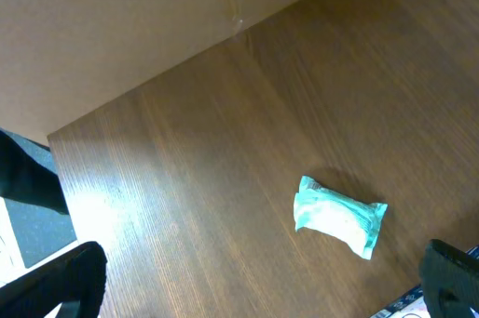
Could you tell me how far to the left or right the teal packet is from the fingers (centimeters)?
right 7.0 centimetres
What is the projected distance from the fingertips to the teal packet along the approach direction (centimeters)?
24.6 centimetres
